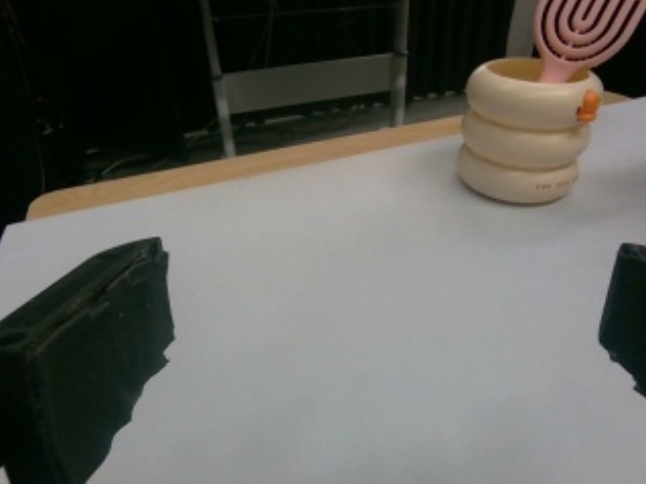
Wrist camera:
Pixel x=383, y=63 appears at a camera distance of 186.0cm.
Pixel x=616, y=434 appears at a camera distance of 19.4cm.
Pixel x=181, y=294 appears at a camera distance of 28.8cm.
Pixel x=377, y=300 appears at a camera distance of 27.4cm.
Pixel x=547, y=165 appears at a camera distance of 33.2cm.
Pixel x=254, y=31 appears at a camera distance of 178.3cm.
